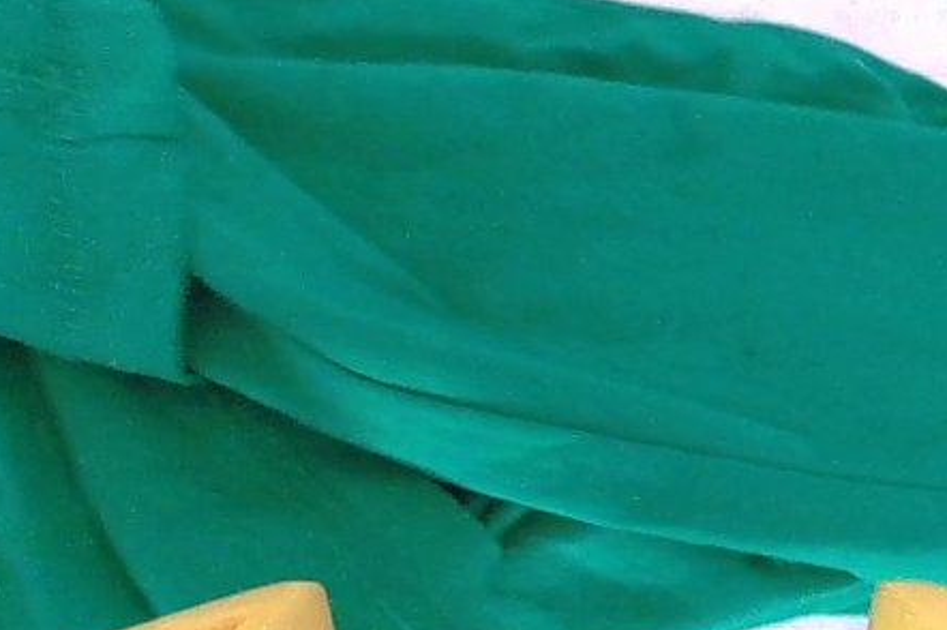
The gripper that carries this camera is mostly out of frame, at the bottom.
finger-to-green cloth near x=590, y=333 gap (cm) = 9.8
